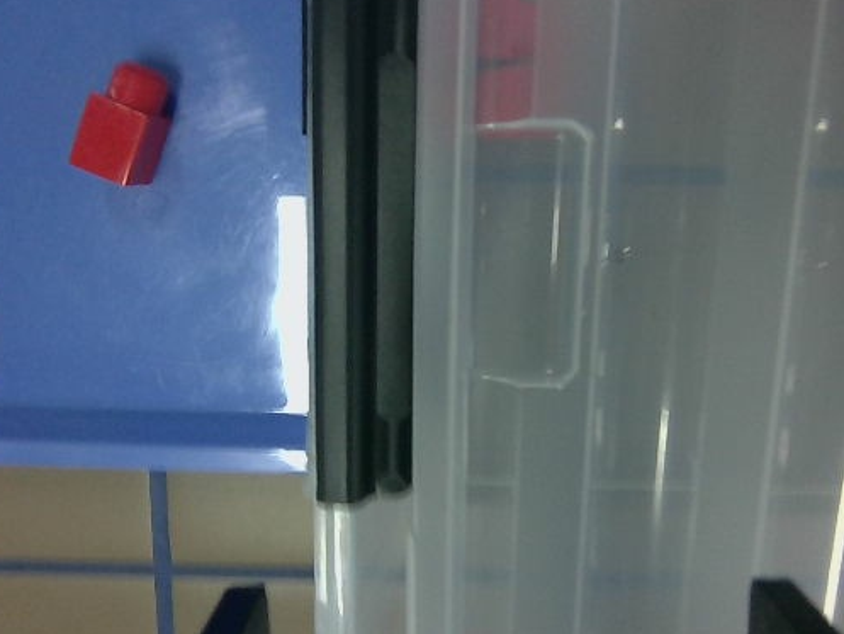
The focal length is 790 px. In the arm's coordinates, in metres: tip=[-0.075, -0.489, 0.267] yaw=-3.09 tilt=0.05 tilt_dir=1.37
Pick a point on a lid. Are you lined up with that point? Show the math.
Lid: pixel (89, 322)
Going straight down, the gripper lands at: (474, 341)
Error right in the picture ≈ -0.212 m
Error up in the picture ≈ 0.015 m
Picture right, in the arm's axes = (cos(yaw), sin(yaw)) = (cos(-3.09), sin(-3.09)) = (-0.999, -0.052)
Picture up, in the arm's axes = (-sin(yaw), cos(yaw)) = (0.052, -0.999)
Move = error right × picture right + error up × picture up = -0.212 × (-0.999, -0.052) + 0.015 × (0.052, -0.999) = (0.213, -0.004) m
Goal = tip + move = (-0.075, -0.489) + (0.213, -0.004) = (0.138, -0.493) m
Length of the move = √(0.213² + (-0.004)²) = 0.213 m
Lined up (within 0.02 m)? 0.213 ≥ 0.02, so no
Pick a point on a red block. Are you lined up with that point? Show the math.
Red block: pixel (123, 131)
Going straight down, the gripper lands at: (474, 341)
Error right in the picture ≈ -0.170 m
Error up in the picture ≈ 0.114 m
Picture right, in the arm's axes = (cos(yaw), sin(yaw)) = (cos(-3.09), sin(-3.09)) = (-0.999, -0.052)
Picture up, in the arm's axes = (-sin(yaw), cos(yaw)) = (0.052, -0.999)
Move = error right × picture right + error up × picture up = -0.170 × (-0.999, -0.052) + 0.114 × (0.052, -0.999) = (0.176, -0.105) m
Goal = tip + move = (-0.075, -0.489) + (0.176, -0.105) = (0.101, -0.594) m
Length of the move = √(0.176² + (-0.105)²) = 0.205 m
Lined up (within 0.02 m)? 0.205 ≥ 0.02, so no
